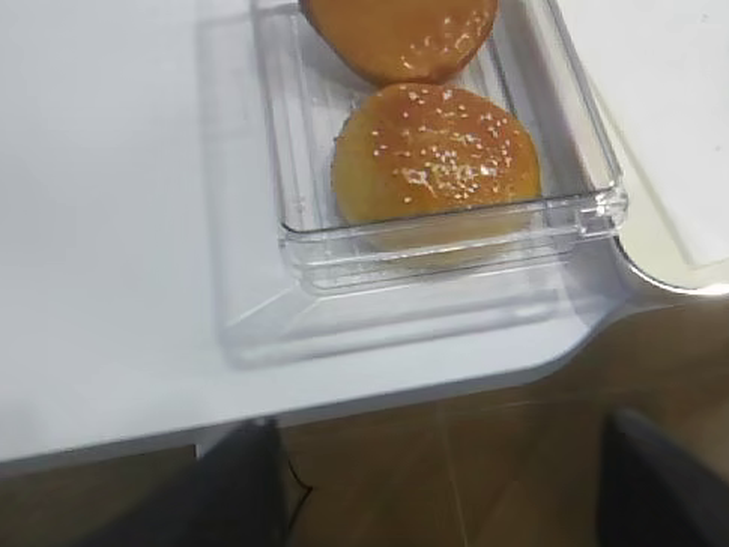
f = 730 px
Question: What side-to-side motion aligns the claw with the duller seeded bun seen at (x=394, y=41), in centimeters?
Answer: 1.7 left

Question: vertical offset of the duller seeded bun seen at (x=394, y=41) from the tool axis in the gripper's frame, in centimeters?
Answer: 6.8 up

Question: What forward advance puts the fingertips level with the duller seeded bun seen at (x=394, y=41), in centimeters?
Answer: 27.1

